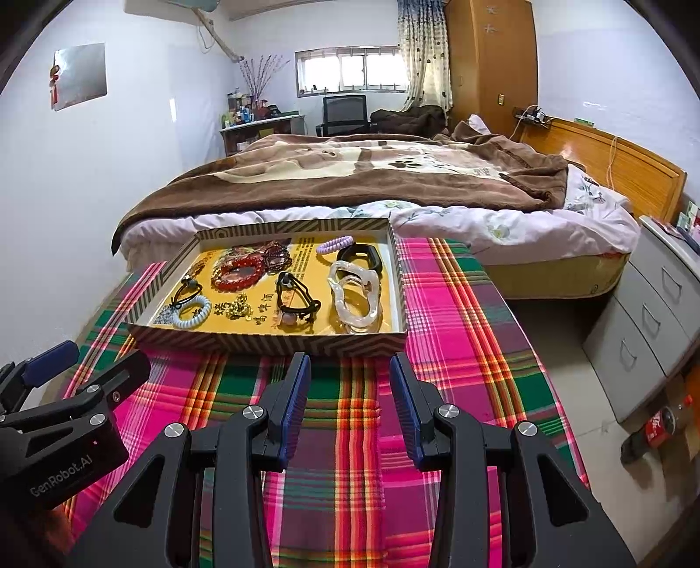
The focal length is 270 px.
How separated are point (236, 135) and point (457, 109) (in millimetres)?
2138

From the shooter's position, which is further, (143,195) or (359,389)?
(143,195)

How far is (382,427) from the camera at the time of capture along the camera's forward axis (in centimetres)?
18.9

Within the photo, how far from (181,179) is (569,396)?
1.621 meters

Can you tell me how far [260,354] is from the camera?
24.7cm

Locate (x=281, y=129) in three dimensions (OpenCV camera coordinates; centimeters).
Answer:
(-64.6, -158.5, 219.4)

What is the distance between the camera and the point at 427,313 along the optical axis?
28.2 cm

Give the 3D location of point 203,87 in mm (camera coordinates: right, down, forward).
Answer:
(-1282, -1827, 1591)

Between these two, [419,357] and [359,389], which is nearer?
[359,389]

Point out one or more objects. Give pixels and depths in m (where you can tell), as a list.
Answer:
- purple coil tie (334, 245)
- shallow striped cardboard tray (271, 343): 0.230 m
- cola bottle (656, 431)
- pale blue coil hair tie (191, 315)
- red bead bracelet (238, 271)

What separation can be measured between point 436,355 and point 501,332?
0.082 m

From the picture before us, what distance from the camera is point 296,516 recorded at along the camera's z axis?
13.4cm

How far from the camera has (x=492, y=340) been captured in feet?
0.804

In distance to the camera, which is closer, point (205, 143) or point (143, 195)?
point (143, 195)

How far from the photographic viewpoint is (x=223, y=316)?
28.7 centimetres

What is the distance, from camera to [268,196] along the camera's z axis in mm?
716

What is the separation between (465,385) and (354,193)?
0.621 metres

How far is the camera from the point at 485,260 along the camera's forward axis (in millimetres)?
611
